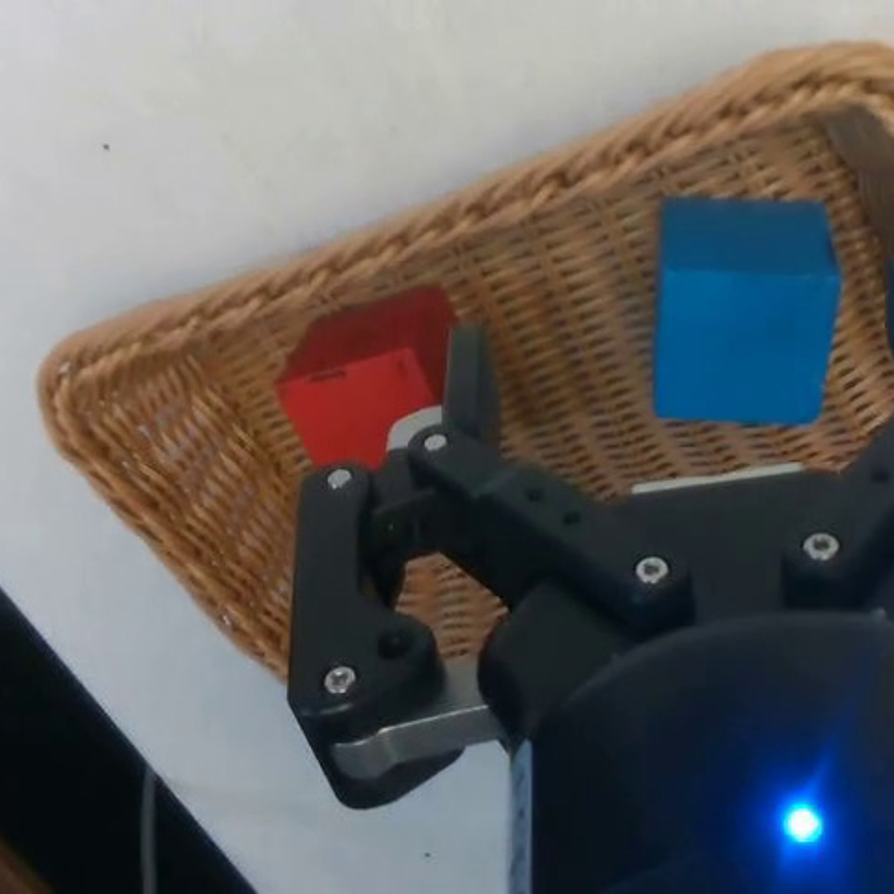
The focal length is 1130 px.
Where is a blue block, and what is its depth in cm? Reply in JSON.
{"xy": [747, 269], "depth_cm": 31.5}
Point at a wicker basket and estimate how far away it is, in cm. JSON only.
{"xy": [161, 405], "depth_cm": 40.7}
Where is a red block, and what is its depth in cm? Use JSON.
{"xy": [367, 364], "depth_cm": 34.7}
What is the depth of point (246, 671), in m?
0.548
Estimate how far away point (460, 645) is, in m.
0.452
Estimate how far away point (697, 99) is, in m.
0.288
